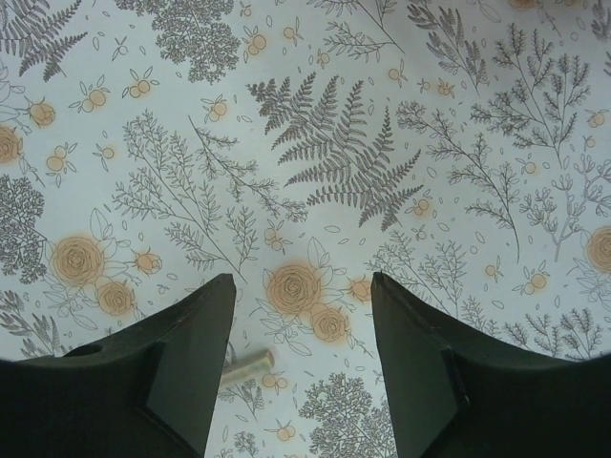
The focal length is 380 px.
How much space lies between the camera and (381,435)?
31.1cm

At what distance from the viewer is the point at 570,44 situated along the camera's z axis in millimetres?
299

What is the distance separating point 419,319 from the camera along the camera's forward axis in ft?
0.311

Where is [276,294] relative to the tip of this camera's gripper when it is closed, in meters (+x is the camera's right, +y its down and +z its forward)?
(-0.022, 0.030, 0.152)

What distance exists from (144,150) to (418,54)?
228mm

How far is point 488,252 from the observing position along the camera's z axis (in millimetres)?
306

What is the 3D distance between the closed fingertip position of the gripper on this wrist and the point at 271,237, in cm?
15.2

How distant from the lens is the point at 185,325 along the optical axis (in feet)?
0.299

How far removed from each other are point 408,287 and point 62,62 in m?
0.323

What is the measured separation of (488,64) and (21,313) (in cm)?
42.1

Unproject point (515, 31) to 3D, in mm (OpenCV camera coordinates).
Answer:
(168, -162, 297)

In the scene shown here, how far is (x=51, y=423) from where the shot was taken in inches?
1.92

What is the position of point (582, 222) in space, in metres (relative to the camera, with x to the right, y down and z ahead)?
(0.230, -0.009, 0.308)

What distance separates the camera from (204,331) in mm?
106

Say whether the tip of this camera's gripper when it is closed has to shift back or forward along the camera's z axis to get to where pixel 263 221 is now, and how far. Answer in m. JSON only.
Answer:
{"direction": "forward", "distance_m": 0.148}

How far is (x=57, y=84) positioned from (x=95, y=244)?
127 mm

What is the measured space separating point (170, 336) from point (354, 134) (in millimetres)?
246

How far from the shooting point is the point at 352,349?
306 millimetres

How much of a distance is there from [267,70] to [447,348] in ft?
0.885

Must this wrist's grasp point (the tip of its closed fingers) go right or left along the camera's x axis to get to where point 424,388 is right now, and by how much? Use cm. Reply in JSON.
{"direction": "right", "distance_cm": 2.8}

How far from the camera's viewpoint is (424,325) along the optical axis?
9.0 cm

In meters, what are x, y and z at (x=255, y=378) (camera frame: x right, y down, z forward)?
(-0.041, 0.118, 0.304)
